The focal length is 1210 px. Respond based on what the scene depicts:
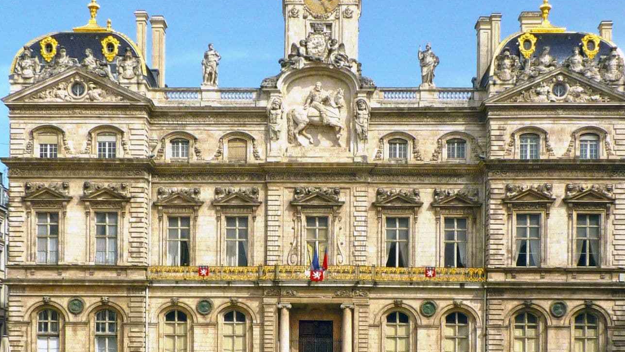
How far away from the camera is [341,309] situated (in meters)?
70.1

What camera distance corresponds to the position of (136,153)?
70.5 m

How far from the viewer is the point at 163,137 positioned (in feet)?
236

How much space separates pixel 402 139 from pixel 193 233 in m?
13.5

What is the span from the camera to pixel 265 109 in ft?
235

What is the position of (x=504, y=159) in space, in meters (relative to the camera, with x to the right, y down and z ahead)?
(11.06, -0.92, 69.55)

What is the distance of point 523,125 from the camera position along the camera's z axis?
7015 cm

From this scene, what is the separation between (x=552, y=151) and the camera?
6999cm

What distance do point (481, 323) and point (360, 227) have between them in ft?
29.3

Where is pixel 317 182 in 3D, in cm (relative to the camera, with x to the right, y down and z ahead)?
(31, 37, 7095)

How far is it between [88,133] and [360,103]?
16048 millimetres

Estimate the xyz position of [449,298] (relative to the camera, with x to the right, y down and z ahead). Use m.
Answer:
(7.91, 7.07, 70.06)

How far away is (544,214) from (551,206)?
2.25 feet

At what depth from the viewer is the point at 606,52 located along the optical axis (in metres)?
71.4

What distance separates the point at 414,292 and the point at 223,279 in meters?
11.1

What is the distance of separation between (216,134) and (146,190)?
533 centimetres

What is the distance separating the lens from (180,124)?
71.9 m

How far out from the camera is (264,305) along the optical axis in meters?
69.8
